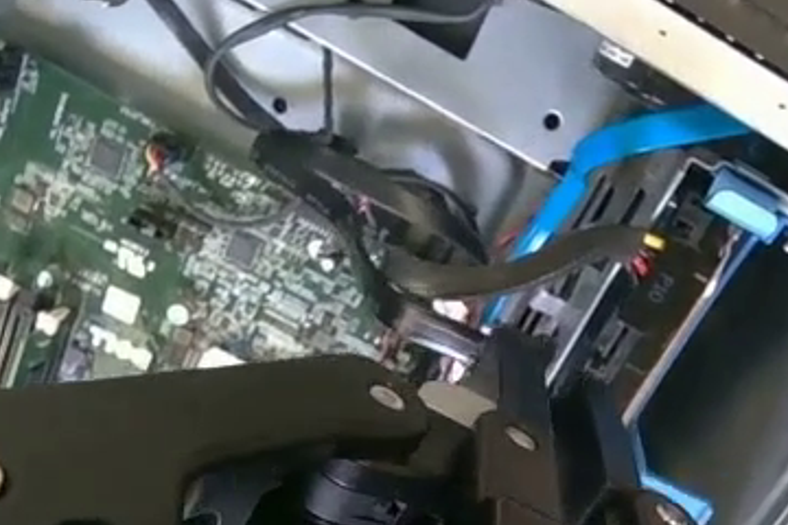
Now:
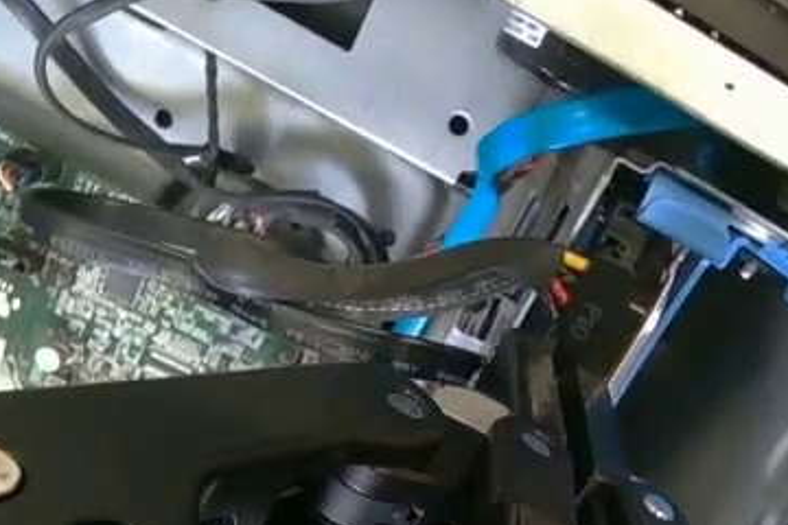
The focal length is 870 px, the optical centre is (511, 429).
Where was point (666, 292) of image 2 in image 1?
[723, 264]
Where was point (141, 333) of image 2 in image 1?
[256, 292]
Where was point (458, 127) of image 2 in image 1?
[551, 123]
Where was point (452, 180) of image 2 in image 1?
[544, 167]
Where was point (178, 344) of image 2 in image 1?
[288, 302]
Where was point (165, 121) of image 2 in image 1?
[281, 107]
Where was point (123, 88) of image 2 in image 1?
[248, 79]
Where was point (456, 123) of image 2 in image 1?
[550, 120]
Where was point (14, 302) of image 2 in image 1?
[149, 265]
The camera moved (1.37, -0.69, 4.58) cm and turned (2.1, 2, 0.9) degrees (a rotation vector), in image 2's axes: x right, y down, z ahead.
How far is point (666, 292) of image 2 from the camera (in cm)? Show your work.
Same point in image 1: (723, 264)
Lens distortion: small
Without the rotation = (723, 264) rotated by (-2.1, -2, -0.9) degrees = (688, 295)
Parallax in x = 688 - 666 = 22 px
Pixels from centre = 688 - 511 = 177 px
Depth = (focal length * move right - pixels from centre * move ahead) / parallax = (870 * 1.37 - 177 * 4.58) / 22 = (1191.9 - 810.66) / 22 = 381.24 / 22 = 17.3 cm
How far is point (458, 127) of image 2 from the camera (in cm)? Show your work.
Same point in image 1: (551, 123)
Lens distortion: small
Without the rotation = (551, 123) rotated by (-2.1, -2, -0.9) degrees = (516, 158)
Parallax in x = 516 - 458 = 58 px
Pixels from centre = 516 - 511 = 5 px
Depth = (focal length * move right - pixels from centre * move ahead) / parallax = (870 * 1.37 - 5 * 4.58) / 58 = (1191.9 - 22.9) / 58 = 1169 / 58 = 20.2 cm
